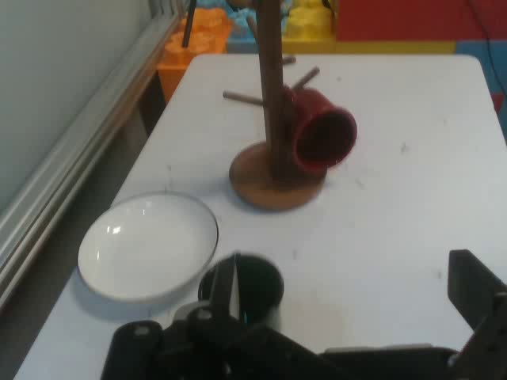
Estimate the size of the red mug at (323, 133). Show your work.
Real size ≈ 10.8 cm
Opposite edges: (319, 92), (327, 168)
Size in pixels = √((327 - 319)² + (168 - 92)²) = 76 px
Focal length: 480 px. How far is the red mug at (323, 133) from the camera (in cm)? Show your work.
Depth = focal length · real size / size in pixels = 480 · 10.8 / 76 = 68.2 cm
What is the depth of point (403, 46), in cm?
124.8
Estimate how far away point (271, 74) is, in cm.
60.6
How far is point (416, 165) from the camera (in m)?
0.746
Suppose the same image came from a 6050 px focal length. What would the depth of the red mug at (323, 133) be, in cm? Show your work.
Depth = focal length · real size / size in pixels = 6050 · 10.8 / 76 = 859.7 cm
